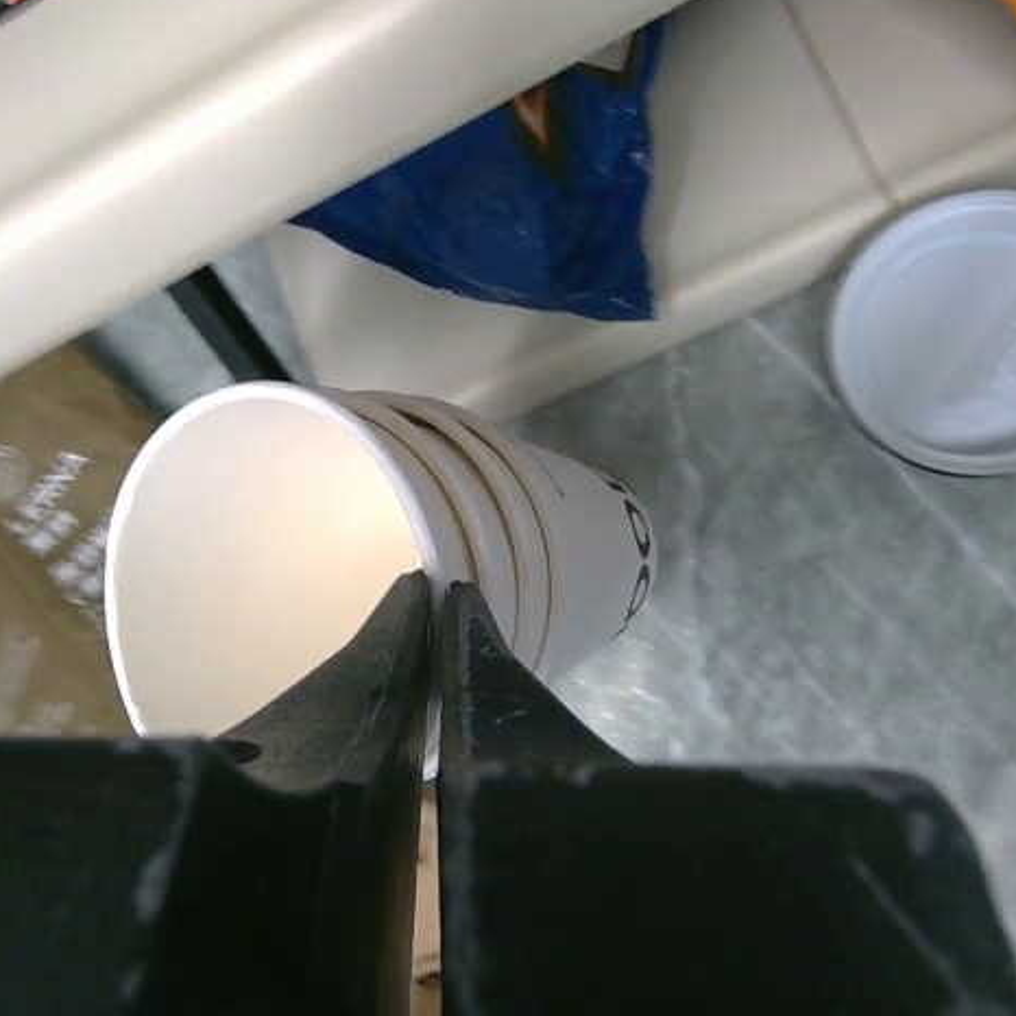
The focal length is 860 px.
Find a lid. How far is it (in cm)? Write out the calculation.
Location: (995, 319)
Edge pixels: (993, 192), (993, 474)
Apparent size = 474 − 192 = 282 px
Physical size ≈ 9.2 cm
Depth = focal length × physical size ÷ apparent size = 860 × 9.2 ÷ 282 = 28.1 cm
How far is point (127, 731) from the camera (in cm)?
36.3
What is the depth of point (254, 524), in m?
0.19
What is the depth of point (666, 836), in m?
0.03
